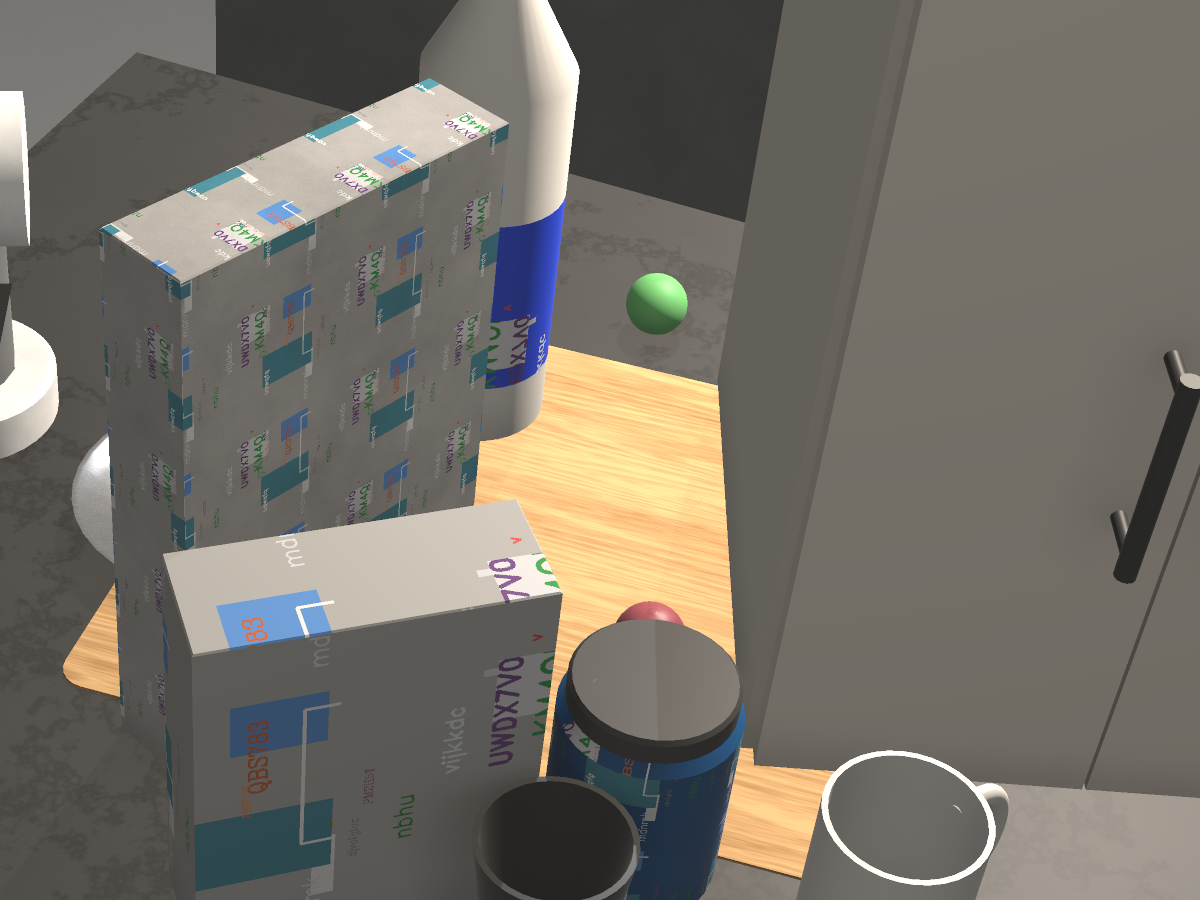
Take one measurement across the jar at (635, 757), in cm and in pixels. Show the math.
Real span ≈ 8.6 cm
Edge pixels: (550, 741), (733, 777)
Span in pixels = √((733 − 550)² + (777 − 741)²) = 187 px
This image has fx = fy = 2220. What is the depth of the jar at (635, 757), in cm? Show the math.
Depth = focal length × real span / span in pixels = 2220 × 8.6 / 187 = 102.1 cm
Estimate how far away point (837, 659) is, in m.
1.102
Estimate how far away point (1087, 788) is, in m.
1.162
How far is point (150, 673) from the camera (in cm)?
108.0
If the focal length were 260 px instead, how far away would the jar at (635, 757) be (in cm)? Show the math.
Depth = focal length × real span / span in pixels = 260 × 8.6 / 187 = 12.0 cm
